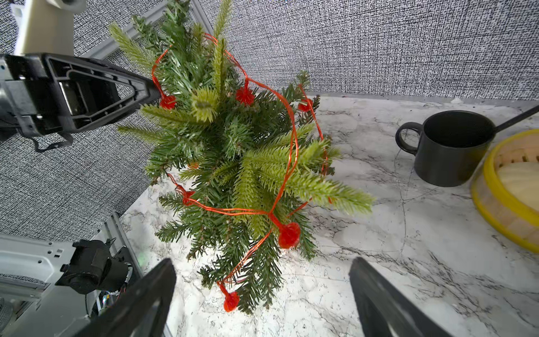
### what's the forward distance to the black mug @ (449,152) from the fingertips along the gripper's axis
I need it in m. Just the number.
0.201

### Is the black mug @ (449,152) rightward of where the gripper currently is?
Yes.

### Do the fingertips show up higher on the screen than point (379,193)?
No.

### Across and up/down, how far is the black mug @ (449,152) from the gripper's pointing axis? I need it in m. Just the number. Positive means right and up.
[0.280, -0.025]

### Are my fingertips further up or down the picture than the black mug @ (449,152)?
Down.

